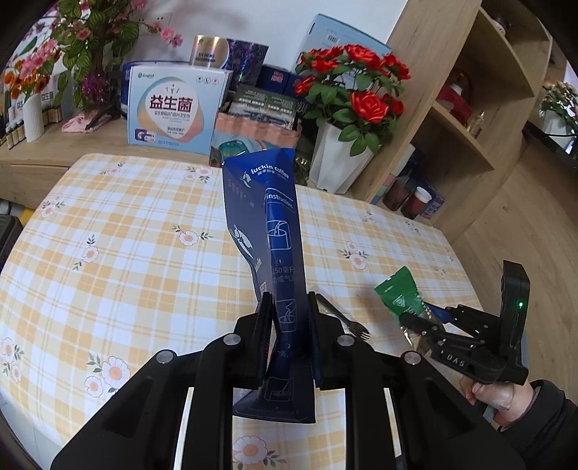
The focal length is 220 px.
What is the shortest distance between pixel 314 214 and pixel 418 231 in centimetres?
39.4

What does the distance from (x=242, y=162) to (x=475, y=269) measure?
948mm

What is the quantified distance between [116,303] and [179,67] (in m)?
0.514

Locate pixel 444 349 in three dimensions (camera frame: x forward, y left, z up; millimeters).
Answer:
(157, -152, -106)

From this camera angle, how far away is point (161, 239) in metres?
0.303

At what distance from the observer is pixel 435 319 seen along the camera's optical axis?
216 mm

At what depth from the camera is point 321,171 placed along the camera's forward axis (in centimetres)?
57.4

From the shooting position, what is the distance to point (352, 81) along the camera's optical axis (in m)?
0.389

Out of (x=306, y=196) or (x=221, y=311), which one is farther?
(x=306, y=196)

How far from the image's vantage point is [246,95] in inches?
20.33

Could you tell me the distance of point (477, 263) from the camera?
0.640 meters

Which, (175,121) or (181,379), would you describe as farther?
(175,121)

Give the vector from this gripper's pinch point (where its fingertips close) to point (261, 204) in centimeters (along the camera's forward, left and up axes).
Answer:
(-2.9, 1.2, 5.1)

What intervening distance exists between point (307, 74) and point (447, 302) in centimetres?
75.3

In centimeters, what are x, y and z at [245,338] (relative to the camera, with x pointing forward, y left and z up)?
(7.8, 1.6, -3.7)

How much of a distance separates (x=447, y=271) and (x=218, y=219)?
2.113 feet

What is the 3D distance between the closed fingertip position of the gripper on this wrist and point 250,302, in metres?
0.176

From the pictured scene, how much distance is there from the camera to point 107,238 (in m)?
0.263

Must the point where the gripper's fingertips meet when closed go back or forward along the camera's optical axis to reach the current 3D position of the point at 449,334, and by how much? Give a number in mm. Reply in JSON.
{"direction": "forward", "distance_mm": 38}

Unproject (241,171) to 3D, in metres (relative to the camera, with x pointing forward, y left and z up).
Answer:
(0.111, 0.024, 0.036)

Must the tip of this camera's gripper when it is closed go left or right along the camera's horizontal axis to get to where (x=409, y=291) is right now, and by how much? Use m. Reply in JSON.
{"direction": "right", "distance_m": 0.146}

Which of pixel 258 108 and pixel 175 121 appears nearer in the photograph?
pixel 175 121

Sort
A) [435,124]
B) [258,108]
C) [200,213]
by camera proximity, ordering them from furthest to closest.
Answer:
[435,124], [258,108], [200,213]

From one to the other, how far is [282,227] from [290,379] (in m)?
0.069

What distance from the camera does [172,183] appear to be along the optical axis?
392 mm

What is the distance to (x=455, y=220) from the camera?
68.0cm

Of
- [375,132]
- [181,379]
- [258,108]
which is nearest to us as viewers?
[181,379]
